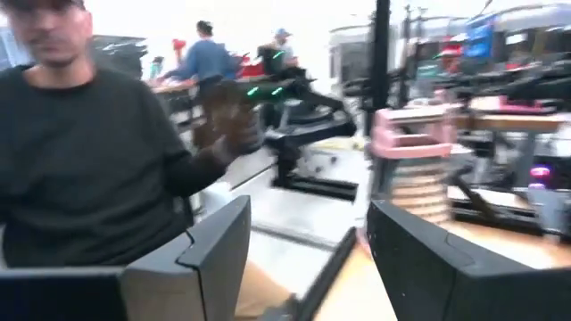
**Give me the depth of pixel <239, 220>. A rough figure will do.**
About 8 cm from the camera.

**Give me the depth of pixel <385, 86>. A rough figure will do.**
About 58 cm from the camera.

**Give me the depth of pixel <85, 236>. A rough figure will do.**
About 60 cm from the camera.

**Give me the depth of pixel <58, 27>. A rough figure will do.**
About 56 cm from the camera.

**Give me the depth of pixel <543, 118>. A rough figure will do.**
About 142 cm from the camera.

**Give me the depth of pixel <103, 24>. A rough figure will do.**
About 302 cm from the camera.

